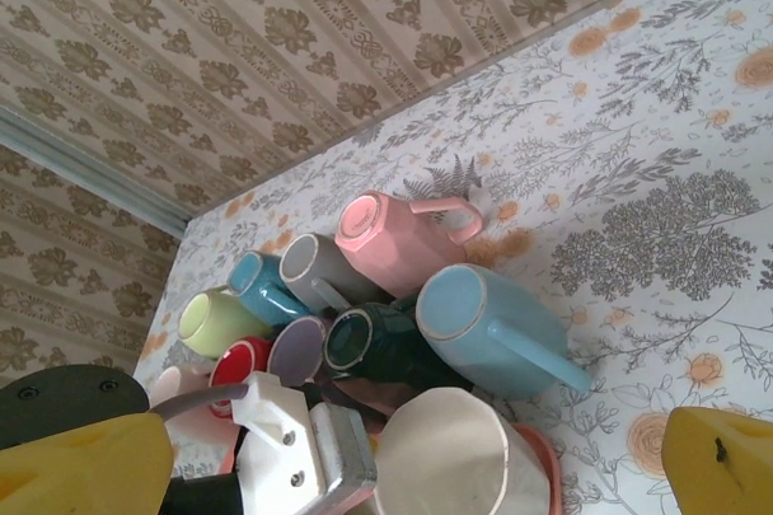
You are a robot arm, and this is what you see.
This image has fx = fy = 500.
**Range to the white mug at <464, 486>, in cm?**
31.9 cm

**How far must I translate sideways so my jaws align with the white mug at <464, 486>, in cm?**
right 3.5 cm

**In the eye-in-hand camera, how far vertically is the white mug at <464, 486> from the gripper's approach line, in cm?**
down 20.4 cm

